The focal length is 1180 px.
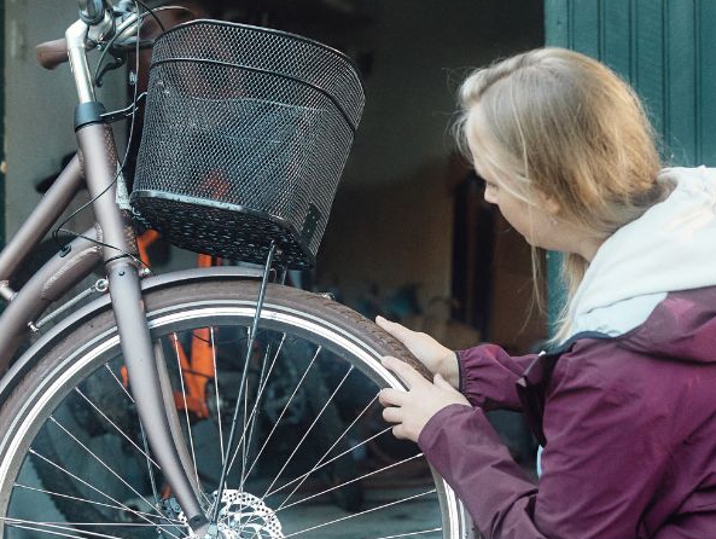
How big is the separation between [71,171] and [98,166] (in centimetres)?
10

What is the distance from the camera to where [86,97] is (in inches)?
86.3

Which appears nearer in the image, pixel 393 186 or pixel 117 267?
pixel 117 267

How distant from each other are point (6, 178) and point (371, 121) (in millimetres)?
3815

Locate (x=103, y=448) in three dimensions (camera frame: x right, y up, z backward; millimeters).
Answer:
(-849, -599, -3983)

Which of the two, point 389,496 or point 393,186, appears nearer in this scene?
point 389,496

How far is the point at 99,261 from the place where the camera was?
2226 millimetres

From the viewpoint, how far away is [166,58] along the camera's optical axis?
195 centimetres

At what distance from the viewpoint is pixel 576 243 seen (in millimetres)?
1793

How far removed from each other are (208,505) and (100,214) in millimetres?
557

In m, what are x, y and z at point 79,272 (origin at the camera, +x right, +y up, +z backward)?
(-0.52, -0.01, -2.22)

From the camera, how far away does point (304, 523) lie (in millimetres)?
4123

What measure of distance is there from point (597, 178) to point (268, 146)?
0.54 m

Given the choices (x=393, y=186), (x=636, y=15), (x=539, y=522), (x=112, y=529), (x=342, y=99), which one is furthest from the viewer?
(x=393, y=186)

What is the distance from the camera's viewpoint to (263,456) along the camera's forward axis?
4970 mm

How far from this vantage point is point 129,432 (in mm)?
4028

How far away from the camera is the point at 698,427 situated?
154 centimetres

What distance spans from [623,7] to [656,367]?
1.98 m

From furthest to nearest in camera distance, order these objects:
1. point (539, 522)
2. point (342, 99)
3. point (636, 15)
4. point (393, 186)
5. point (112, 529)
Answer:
point (393, 186), point (112, 529), point (636, 15), point (342, 99), point (539, 522)

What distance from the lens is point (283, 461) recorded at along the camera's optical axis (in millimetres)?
5028

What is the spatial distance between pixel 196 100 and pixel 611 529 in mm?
932

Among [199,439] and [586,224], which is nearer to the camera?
[586,224]

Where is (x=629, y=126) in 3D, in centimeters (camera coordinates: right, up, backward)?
(40, 21, -170)
